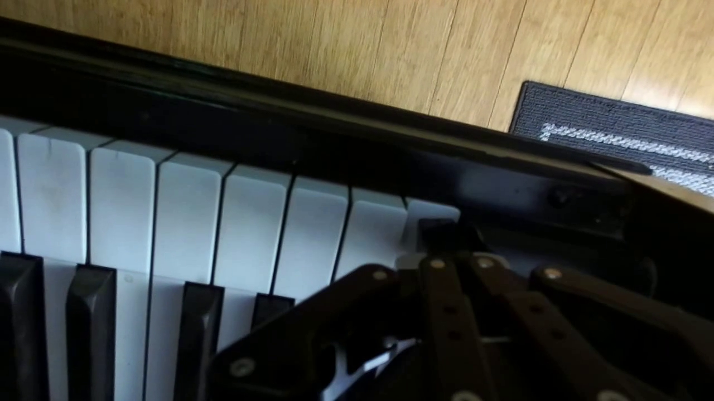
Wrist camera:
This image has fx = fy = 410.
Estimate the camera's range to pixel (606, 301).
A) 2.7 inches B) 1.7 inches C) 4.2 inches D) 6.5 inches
C
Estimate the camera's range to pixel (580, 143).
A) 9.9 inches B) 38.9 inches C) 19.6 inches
B
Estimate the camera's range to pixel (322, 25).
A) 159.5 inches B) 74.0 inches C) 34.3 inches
C
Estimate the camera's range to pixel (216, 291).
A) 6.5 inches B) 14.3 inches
A
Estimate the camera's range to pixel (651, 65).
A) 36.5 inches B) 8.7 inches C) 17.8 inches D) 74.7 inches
A
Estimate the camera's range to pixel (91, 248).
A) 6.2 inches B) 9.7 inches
A
